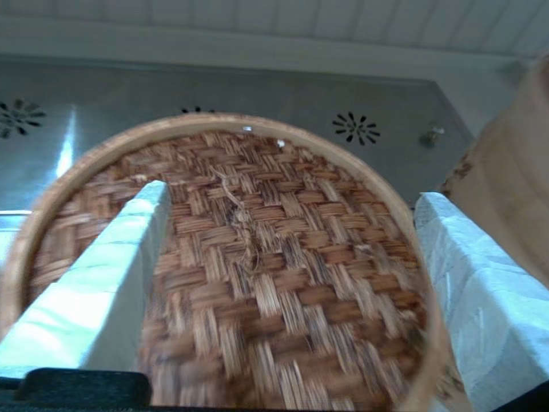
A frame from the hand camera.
[request] How far into the scene is the surface at (154, 32), counting from the camera?
[A] 22.9 inches
[B] 10.6 inches
[reply] A
[request] distance camera the surface at (216, 39)
[A] 23.8 inches
[B] 90.1 inches
[C] 175.0 inches
[D] 46.3 inches
[reply] A
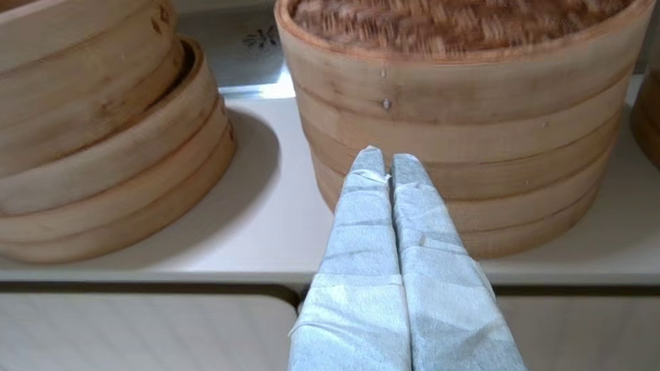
[request] How far into the scene is the surface at (50, 264), counting from the camera?
[A] 16.0 inches
[B] 30.6 inches
[reply] A
[request] distance camera the surface at (294, 276)
[A] 14.0 inches
[B] 27.8 inches
[reply] A
